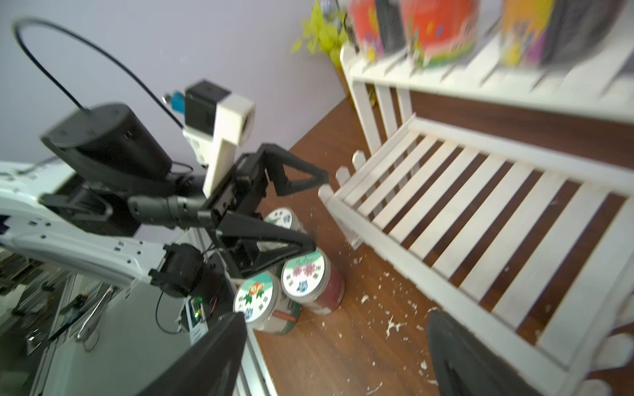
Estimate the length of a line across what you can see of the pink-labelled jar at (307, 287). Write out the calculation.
Actual size ≈ 8.0 cm
Endpoints: (293, 300), (333, 266)
Size in the image = sqrt((333 - 293)^2 + (300 - 266)^2) = 52 px
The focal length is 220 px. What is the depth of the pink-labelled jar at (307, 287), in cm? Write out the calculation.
Distance from the camera = focal length * actual size / size in the image = 220 * 8.0 / 52 = 33.8 cm
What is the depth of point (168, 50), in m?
0.548
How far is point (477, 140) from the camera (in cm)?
30.9
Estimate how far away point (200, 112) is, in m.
0.188
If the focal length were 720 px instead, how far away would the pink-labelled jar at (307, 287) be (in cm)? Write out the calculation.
Distance from the camera = focal length * actual size / size in the image = 720 * 8.0 / 52 = 110.8 cm
